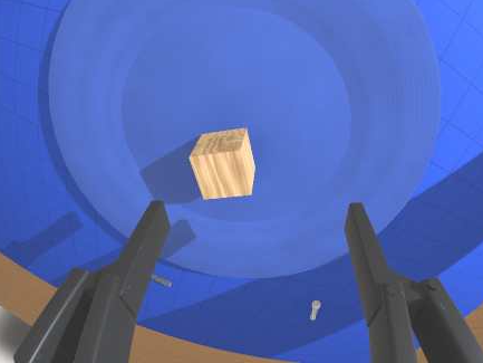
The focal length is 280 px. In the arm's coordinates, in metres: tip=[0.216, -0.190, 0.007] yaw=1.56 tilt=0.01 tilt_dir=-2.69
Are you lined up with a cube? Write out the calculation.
Cube: at (223, 164)
Where the gripper would land: (262, 149)
Offset right in the image ≈ -0.019 m
Offset up in the image ≈ 0.006 m (measured parallel to the ground, though from here the point appears below the landing spot)
Image right, in the arm's axes = (cos(yaw), sin(yaw)) = (cos(1.56), sin(1.56)) = (0.011, 1.000)
Image up, in the arm's axes = (-sin(yaw), cos(yaw)) = (-1.000, 0.011)
Move = offset right * image right + offset up * image up = -0.019 * (0.011, 1.000) + 0.006 * (-1.000, 0.011) = (-0.006, -0.019) m
New position = tip + move = (0.216, -0.190) + (-0.006, -0.019) = (0.210, -0.209) m
Distance to move = sqrt((-0.006)^2 + (-0.019)^2) = 0.01992 m
Lined up (within 0.02 m)? 0.01992 < 0.02, so yes
